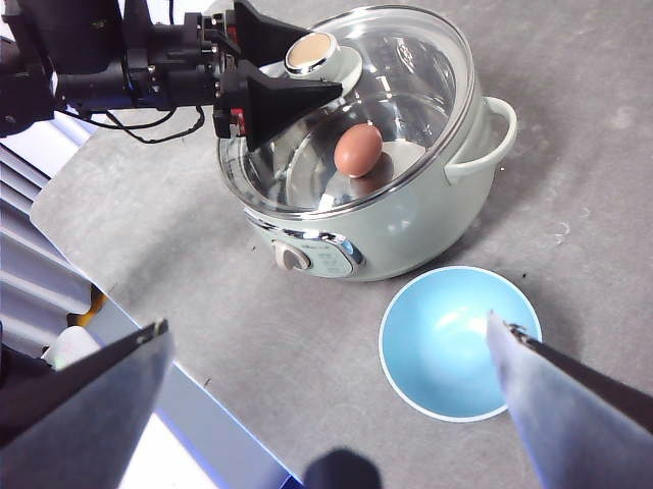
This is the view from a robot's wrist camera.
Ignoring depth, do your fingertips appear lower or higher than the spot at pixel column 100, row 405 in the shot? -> higher
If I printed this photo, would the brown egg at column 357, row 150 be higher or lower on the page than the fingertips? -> higher
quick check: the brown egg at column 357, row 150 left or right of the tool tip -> right
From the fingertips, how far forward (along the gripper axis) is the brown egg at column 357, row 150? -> around 0.328 metres
